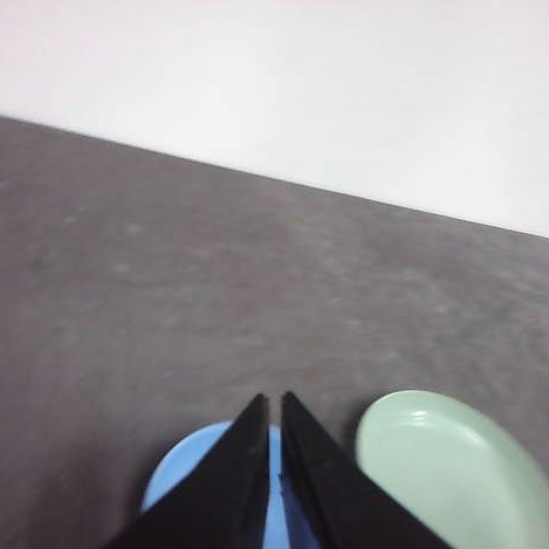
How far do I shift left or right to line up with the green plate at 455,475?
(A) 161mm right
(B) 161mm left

A

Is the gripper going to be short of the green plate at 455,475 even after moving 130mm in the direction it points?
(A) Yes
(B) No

A

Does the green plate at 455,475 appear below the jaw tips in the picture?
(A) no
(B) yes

B

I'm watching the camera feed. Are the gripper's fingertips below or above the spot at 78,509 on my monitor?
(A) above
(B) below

A

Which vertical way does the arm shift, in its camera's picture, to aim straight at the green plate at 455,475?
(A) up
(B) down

B

